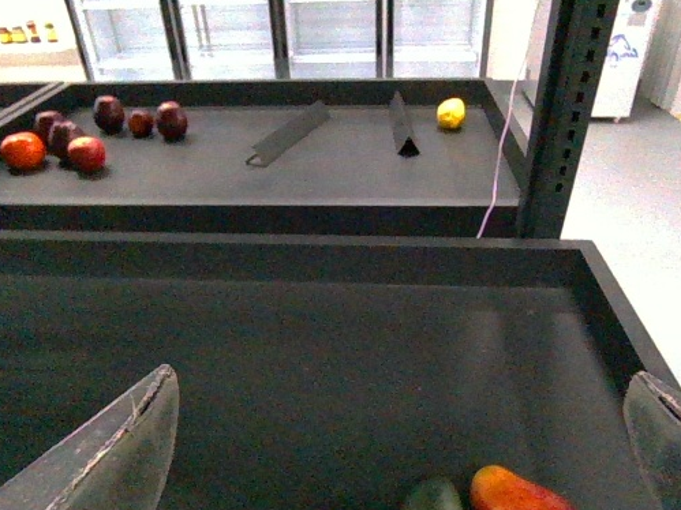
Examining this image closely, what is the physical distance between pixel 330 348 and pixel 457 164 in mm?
630

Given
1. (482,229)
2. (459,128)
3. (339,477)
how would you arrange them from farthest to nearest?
1. (459,128)
2. (482,229)
3. (339,477)

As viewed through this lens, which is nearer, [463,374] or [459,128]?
[463,374]

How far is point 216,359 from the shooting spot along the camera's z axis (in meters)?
0.693

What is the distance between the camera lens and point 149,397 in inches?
3.40

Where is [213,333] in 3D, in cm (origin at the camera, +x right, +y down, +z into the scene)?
(-17.1, 10.6, 73.5)

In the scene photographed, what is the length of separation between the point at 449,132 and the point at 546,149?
0.619 meters

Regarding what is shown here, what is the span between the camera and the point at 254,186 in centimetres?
110.3

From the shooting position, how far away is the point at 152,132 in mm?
1364

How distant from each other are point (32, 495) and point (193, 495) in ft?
1.681

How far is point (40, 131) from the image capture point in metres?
1.281

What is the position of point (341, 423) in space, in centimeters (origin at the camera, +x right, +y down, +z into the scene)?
(0.2, 18.7, 59.8)

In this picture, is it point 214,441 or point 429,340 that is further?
point 429,340

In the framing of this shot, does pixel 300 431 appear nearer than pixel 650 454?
No

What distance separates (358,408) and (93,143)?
86.7 cm

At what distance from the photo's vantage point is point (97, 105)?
53.24 inches

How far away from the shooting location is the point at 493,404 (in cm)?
61.6

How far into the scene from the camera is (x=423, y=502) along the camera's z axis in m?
0.459

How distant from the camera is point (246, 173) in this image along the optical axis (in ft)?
3.792

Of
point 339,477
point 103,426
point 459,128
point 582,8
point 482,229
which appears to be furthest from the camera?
point 459,128

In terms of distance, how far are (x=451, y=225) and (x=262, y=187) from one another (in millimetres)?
409

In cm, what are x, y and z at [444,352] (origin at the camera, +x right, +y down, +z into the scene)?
(13.3, 12.6, 69.3)

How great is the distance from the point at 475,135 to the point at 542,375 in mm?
806
